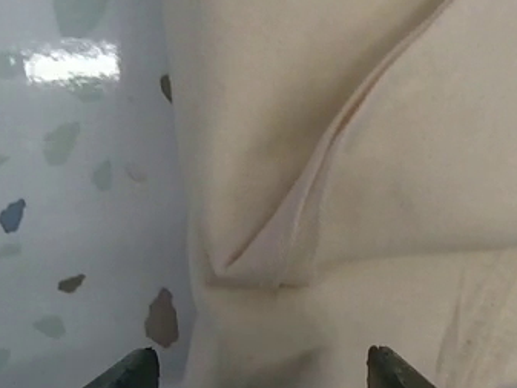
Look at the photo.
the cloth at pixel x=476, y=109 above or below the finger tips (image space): above
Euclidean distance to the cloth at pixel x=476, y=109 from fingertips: 88 millimetres
